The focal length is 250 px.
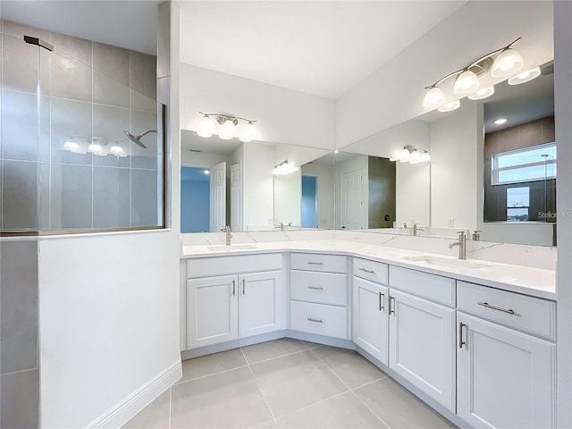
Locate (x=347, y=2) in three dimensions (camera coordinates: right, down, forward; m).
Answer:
(0.42, -1.47, 1.74)

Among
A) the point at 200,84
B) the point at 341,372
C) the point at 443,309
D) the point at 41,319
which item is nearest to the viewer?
the point at 41,319

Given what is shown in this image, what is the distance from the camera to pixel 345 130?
2.99 meters

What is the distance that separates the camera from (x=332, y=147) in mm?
3148

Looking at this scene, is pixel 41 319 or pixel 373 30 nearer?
pixel 41 319

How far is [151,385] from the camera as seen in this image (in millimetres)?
1509

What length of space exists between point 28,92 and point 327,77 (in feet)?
7.83

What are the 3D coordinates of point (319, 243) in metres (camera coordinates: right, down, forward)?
(0.36, 0.31, 2.72)

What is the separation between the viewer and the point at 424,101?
2002 mm

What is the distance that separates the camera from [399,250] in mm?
2182

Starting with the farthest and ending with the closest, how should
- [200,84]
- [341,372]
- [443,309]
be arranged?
1. [200,84]
2. [341,372]
3. [443,309]

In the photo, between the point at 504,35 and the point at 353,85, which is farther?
the point at 353,85

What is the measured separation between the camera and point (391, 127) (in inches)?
93.8

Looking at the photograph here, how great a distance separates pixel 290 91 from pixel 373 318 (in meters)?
2.49

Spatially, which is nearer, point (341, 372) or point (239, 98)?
point (341, 372)

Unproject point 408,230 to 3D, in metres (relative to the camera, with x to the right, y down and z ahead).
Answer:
(1.09, 0.14, 2.23)

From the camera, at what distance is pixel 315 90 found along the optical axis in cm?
293

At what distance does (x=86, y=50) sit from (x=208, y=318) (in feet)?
8.04

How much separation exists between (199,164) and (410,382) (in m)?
2.42

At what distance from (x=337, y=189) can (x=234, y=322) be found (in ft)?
6.02

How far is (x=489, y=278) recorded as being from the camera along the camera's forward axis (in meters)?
1.17

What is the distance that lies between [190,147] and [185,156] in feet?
0.35

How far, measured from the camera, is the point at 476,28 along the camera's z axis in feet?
5.55
